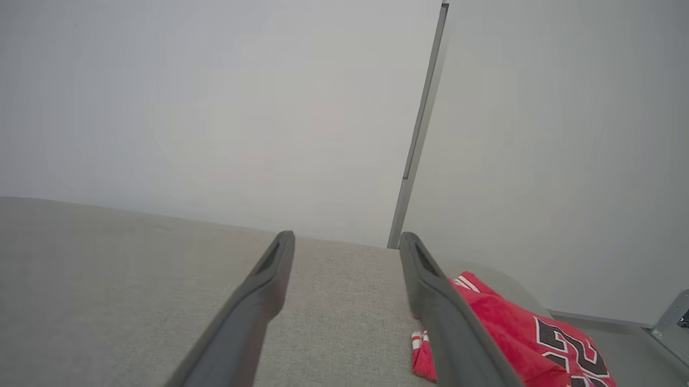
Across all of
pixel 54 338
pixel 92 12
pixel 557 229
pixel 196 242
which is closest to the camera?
pixel 54 338

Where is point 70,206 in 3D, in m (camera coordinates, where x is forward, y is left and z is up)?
(0.478, 0.512, 0.016)

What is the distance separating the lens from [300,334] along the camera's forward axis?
0.892ft

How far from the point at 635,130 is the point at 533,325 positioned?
0.675 m

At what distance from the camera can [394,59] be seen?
55.6 cm

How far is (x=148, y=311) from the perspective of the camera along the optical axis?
270 mm

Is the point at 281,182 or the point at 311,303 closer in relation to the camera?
the point at 311,303

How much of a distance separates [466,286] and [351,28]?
1.768 ft

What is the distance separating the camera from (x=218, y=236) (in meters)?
0.436

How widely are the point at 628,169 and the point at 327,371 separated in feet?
2.881

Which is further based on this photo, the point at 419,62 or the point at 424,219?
the point at 424,219

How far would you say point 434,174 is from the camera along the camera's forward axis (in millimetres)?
677

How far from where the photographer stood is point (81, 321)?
0.811 feet

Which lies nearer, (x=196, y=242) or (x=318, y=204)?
(x=196, y=242)

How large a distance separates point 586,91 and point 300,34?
0.660 metres

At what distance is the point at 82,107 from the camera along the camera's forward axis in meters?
0.626

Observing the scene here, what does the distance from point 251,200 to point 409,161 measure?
0.415m

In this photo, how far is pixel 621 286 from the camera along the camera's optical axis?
2.491ft

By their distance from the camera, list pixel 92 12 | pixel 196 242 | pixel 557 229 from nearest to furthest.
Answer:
pixel 196 242, pixel 92 12, pixel 557 229

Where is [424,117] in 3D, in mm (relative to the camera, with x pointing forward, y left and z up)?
(605, -186, 223)

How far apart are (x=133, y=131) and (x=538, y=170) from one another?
39.99 inches

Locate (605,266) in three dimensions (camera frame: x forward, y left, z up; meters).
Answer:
(0.738, -0.762, -0.151)

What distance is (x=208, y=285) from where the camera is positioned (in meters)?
0.317
